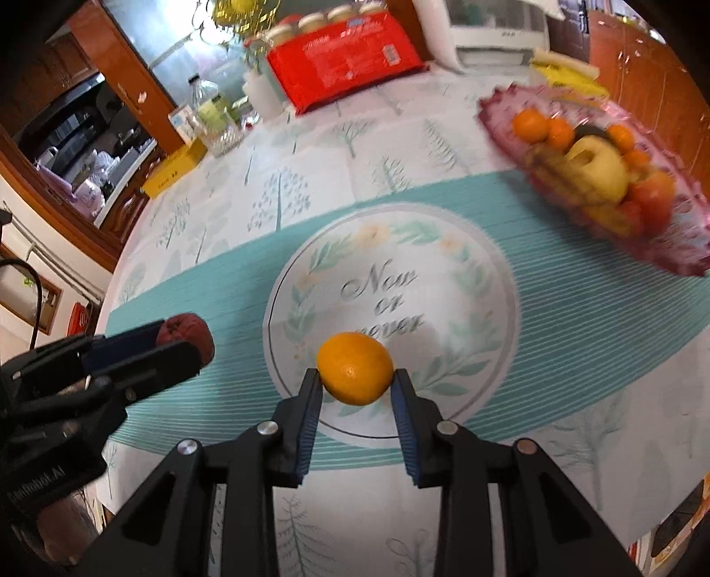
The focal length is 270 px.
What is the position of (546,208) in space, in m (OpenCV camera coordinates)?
(0.175, -0.089, 0.193)

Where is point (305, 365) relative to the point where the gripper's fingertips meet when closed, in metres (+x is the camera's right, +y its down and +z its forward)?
(-0.039, 0.008, 0.069)

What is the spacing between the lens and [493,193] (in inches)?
8.51

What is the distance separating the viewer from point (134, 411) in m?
0.235

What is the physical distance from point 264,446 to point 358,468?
109mm

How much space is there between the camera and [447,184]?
0.236m

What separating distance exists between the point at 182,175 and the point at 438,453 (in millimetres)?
713

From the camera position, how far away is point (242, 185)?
354 millimetres

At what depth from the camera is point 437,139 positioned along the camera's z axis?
27.5 cm

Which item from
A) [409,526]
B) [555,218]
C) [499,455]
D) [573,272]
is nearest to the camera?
[499,455]

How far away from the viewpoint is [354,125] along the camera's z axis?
341 millimetres

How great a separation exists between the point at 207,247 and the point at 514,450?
1.189 ft

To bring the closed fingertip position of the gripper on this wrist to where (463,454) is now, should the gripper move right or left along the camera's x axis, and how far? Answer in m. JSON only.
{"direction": "right", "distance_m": 0.029}

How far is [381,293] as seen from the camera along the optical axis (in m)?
0.205

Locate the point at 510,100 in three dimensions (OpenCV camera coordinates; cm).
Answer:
(16.6, -22.1, 19.2)

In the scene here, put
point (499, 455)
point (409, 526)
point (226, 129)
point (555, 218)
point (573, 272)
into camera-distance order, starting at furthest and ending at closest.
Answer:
point (226, 129), point (555, 218), point (573, 272), point (409, 526), point (499, 455)

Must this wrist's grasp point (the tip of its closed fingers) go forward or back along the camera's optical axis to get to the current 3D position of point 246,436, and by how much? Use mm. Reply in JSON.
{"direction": "back", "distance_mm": 56}

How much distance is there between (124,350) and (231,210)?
0.281 m

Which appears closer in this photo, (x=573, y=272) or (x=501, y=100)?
(x=573, y=272)

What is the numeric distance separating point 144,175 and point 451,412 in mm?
1914

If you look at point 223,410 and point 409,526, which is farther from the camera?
point 223,410

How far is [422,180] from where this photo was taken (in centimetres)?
24.8

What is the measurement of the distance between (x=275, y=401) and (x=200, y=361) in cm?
9.9

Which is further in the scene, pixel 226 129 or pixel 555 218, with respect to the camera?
pixel 226 129

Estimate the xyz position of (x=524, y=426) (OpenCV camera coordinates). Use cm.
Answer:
(10.6, 7.6, 13.4)

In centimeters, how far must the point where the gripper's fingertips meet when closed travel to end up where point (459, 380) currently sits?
7.4

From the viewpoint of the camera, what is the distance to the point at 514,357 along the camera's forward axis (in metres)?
0.155
